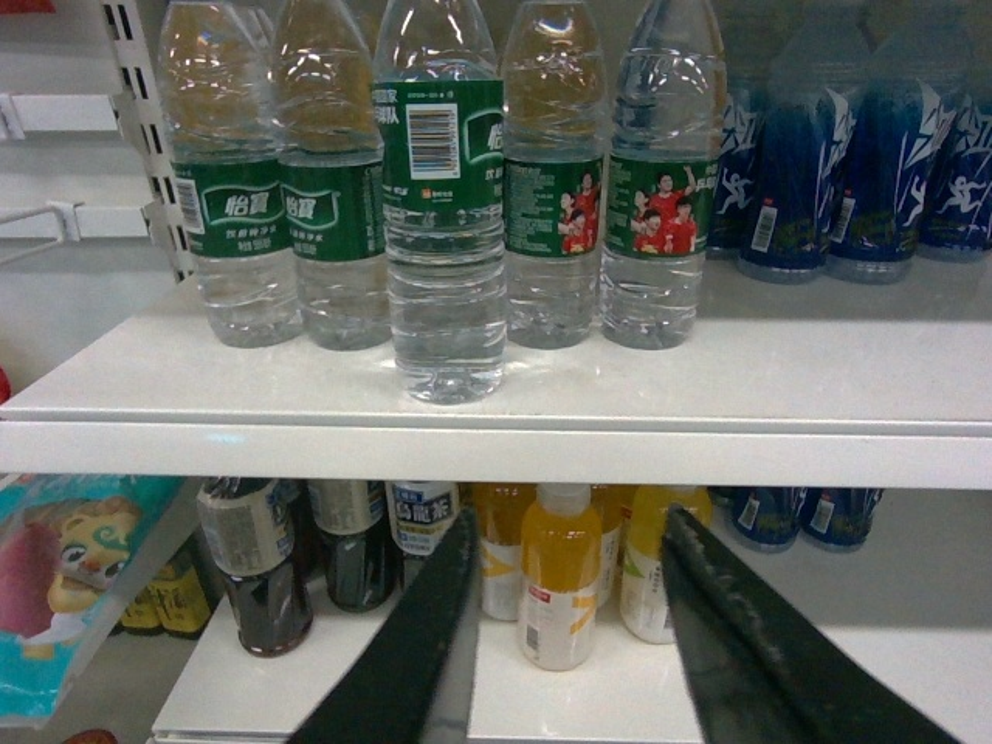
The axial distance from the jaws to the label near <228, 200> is 0.287 meters.
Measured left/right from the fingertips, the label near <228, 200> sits 0.176 meters to the left.
